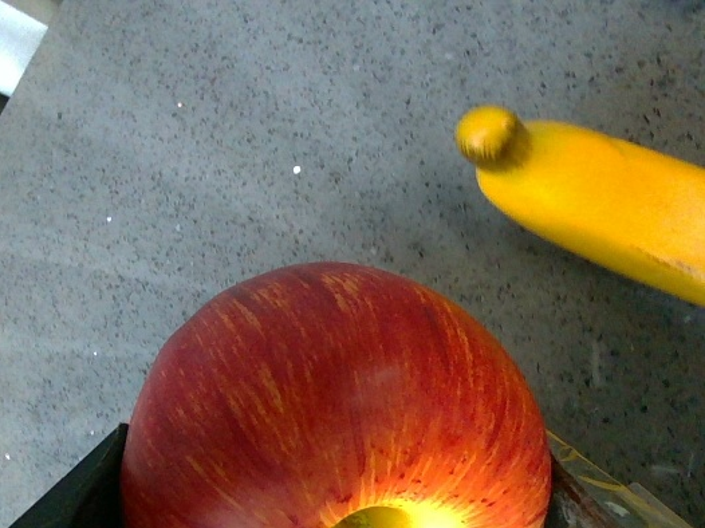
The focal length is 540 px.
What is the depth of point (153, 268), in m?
0.31
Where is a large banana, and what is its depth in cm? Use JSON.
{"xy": [617, 201], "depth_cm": 16.1}
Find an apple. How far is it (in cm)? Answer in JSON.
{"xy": [337, 461], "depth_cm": 6.8}
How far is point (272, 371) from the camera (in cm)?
7.0
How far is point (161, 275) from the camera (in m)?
0.31
